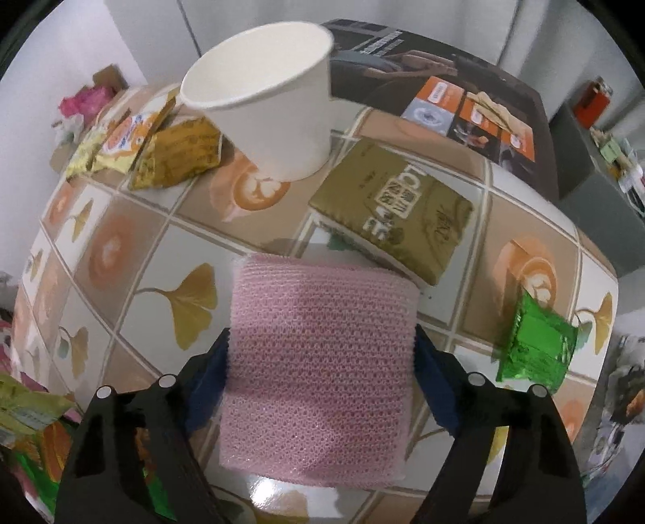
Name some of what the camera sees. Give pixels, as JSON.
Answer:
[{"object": "tiled table", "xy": [133, 250]}]

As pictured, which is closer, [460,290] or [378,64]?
[460,290]

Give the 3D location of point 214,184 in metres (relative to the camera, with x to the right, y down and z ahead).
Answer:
(-0.084, -0.062, 0.175)

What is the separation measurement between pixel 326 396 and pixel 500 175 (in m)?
0.18

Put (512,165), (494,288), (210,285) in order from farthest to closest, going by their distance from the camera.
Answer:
1. (512,165)
2. (210,285)
3. (494,288)

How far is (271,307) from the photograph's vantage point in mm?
90

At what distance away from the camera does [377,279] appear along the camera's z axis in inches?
3.82

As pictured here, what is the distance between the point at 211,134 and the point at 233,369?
7.15 inches

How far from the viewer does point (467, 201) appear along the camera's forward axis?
0.11m

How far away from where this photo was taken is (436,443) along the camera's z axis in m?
0.10

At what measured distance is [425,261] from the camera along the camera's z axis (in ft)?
0.36

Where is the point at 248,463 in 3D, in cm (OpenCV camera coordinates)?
(-2.9, 8.0, 7.2)

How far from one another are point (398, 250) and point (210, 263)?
0.12m

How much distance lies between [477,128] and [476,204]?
0.20 metres

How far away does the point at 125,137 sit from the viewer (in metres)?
0.18

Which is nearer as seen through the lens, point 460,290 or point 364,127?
point 460,290

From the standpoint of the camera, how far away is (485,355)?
0.11 m

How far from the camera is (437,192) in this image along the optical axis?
117mm
